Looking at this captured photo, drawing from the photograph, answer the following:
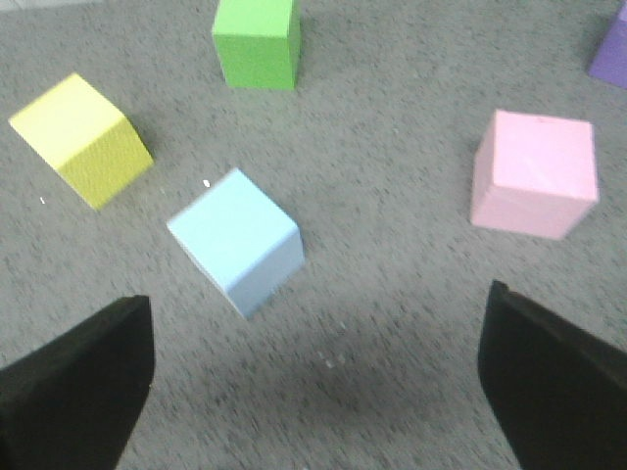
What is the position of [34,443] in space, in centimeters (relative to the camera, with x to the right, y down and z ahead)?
(-3.7, 3.1, 6.4)

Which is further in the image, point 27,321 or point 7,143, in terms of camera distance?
point 7,143

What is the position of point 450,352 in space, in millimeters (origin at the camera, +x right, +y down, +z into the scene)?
(89, 91, 317)

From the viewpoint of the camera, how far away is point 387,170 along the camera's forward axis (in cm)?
38.4

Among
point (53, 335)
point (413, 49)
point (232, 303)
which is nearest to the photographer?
point (232, 303)

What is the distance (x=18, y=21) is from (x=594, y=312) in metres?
0.575

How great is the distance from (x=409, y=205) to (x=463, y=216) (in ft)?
0.133

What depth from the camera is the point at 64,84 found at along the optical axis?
360 mm

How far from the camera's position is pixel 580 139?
317 mm

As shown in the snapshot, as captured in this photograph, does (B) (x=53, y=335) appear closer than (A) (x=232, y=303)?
No

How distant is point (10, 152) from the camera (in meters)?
0.411

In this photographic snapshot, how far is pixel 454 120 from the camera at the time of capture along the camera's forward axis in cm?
40.3

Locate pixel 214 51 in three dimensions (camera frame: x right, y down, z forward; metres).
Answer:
(-0.094, -0.153, 0.454)

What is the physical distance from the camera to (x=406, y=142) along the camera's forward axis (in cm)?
39.6

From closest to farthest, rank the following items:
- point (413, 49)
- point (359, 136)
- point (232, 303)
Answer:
point (232, 303) → point (359, 136) → point (413, 49)

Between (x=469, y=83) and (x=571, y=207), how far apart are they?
0.523ft

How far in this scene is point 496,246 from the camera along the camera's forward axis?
349 mm

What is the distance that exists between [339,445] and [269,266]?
0.381ft

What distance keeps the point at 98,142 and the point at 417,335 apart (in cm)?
25.9

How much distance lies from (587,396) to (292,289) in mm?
279

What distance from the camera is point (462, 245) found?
1.152 feet

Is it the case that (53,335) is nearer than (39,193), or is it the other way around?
(53,335)

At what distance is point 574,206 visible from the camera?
306 mm
